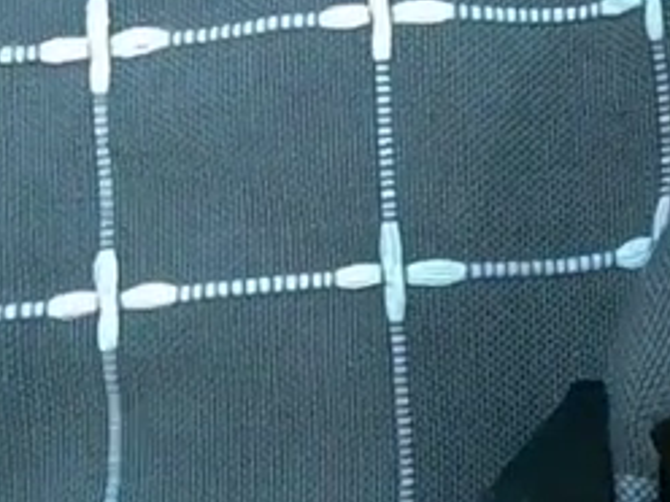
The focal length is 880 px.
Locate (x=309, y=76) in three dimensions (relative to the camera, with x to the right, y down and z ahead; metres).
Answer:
(-0.003, -0.022, 0.117)

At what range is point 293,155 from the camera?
117 millimetres

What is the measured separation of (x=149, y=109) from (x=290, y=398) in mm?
42

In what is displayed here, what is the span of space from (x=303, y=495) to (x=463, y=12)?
0.065 m

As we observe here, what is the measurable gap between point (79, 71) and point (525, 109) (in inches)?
2.29

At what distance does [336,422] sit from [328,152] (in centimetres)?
3.5

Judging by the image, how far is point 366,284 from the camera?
0.374ft

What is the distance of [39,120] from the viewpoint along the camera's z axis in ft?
0.409

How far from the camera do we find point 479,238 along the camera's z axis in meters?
0.111

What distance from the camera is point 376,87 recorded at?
0.378 ft

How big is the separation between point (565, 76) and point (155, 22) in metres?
0.054

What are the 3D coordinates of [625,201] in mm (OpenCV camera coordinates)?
(37, -7, 107)

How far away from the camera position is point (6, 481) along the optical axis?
0.398 feet

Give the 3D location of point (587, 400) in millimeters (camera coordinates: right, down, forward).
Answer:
(28, 17, 94)

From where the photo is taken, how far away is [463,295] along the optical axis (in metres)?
0.111

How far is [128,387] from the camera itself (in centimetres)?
11.9

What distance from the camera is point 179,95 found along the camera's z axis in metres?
0.121
